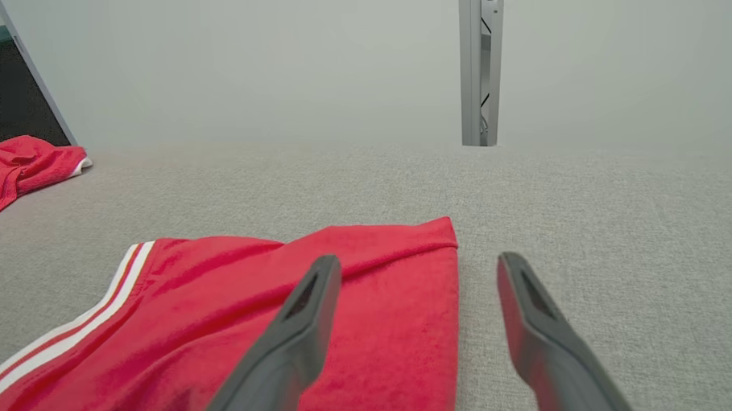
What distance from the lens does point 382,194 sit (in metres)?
0.360

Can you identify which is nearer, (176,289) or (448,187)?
(176,289)

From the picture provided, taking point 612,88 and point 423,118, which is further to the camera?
point 423,118

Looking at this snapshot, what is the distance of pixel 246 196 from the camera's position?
0.393 m

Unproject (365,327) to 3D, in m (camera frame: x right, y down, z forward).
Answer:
(-0.001, 0.061, 0.194)

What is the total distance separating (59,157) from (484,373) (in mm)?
571

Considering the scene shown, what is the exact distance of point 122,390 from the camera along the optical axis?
179 mm

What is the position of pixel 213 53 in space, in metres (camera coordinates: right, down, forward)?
(-0.298, -0.299, 0.835)

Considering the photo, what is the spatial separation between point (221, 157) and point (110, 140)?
68.4cm

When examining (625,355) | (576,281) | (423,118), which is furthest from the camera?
(423,118)

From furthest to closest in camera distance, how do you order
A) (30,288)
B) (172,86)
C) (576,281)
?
1. (172,86)
2. (30,288)
3. (576,281)

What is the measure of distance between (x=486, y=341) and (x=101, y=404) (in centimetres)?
18.3

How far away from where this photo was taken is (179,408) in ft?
0.564

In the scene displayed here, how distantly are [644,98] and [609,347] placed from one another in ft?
1.954

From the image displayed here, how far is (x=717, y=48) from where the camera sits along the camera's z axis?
0.547m

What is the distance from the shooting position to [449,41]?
0.679 metres

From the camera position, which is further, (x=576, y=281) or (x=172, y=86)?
(x=172, y=86)

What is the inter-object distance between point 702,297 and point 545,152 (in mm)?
238

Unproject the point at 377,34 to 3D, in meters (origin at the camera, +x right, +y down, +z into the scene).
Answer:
(0.021, -0.300, 0.714)

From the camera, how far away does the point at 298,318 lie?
0.084 meters

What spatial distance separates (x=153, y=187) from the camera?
17.98 inches

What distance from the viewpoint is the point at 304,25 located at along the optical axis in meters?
0.748

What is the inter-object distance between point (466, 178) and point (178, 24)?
722 millimetres
